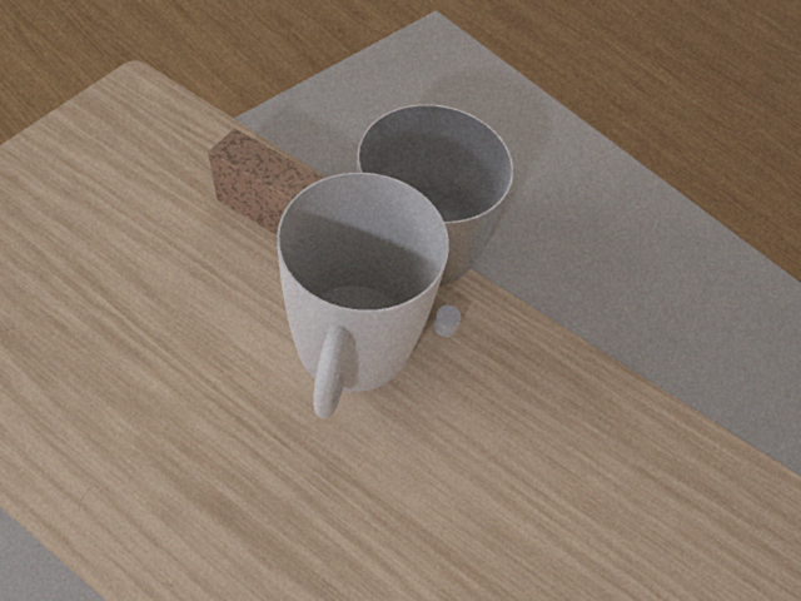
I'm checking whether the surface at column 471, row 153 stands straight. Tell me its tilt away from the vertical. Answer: approximately 3°
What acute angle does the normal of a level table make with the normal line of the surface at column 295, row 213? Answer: approximately 89°
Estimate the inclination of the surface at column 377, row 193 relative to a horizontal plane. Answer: approximately 89°
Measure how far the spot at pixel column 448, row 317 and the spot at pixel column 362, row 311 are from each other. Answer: approximately 4.9 in
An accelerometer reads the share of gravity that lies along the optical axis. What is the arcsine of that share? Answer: approximately 58°
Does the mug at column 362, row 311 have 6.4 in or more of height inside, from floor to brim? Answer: nope
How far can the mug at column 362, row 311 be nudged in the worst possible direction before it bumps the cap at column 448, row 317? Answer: approximately 0.6 in
